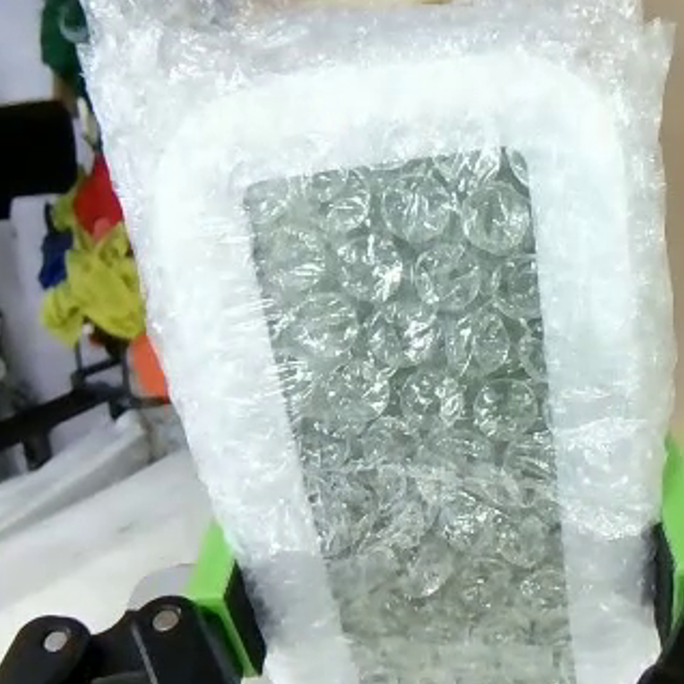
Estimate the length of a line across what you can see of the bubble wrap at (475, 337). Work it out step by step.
True size: about 7.5 cm
Edge pixels: (154, 344), (671, 333)
Size in pixels = sqrt((671 - 154)^2 + (344 - 333)^2) = 517 px
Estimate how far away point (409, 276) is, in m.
0.104
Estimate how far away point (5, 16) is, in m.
1.907
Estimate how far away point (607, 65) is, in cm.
9.9
